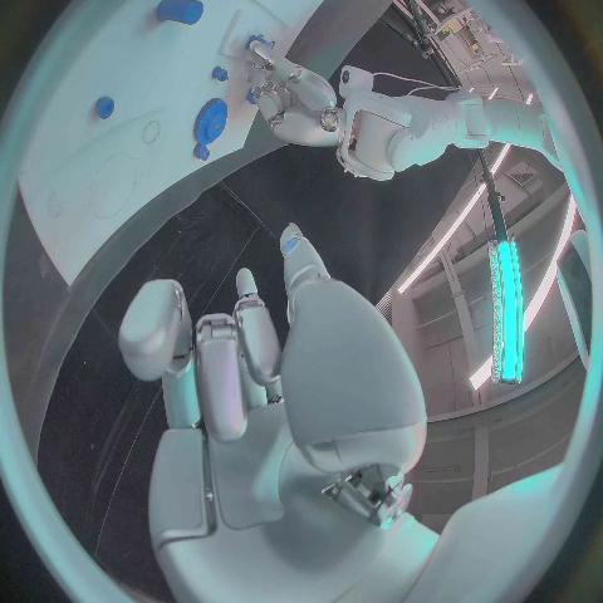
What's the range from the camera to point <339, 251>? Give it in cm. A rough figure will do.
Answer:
108cm.
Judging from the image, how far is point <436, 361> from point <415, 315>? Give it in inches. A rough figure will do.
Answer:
That's roughly 28in.
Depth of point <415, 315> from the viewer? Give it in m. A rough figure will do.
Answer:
Estimated at 2.39m.
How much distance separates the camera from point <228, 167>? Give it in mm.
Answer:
343mm.
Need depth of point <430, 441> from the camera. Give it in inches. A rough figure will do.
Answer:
53in from the camera.
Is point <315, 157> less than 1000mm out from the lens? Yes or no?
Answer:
yes
